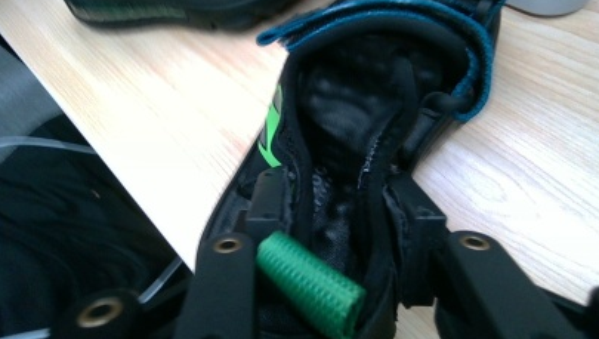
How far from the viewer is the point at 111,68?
0.21 metres

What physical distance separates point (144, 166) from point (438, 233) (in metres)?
0.16

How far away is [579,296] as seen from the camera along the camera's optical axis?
4.70 inches

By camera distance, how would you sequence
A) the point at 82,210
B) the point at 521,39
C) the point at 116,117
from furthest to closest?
the point at 82,210
the point at 116,117
the point at 521,39

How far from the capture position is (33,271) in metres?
0.21

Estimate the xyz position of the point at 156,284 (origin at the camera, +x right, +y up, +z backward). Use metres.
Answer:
(-0.111, -0.089, -0.250)

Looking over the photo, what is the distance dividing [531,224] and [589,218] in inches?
0.87

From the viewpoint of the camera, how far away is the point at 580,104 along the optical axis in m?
0.15

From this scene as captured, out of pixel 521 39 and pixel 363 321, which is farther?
pixel 521 39

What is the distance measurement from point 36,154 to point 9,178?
28mm

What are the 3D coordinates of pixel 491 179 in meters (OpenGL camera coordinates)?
(0.086, -0.005, -0.141)

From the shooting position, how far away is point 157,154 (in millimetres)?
179

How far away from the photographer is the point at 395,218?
7.9 centimetres

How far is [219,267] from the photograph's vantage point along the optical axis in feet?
0.20

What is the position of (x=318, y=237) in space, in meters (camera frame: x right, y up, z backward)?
(0.005, -0.019, -0.089)

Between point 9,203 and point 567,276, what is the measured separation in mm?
378

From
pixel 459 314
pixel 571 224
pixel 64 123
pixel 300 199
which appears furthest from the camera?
pixel 64 123

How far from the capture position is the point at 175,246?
15.7 centimetres

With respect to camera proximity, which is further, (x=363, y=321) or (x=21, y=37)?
(x=21, y=37)

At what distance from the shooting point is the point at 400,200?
80 mm

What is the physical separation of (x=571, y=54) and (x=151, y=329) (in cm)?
21.1

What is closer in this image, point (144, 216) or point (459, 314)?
point (459, 314)

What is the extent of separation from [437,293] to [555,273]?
0.09 meters
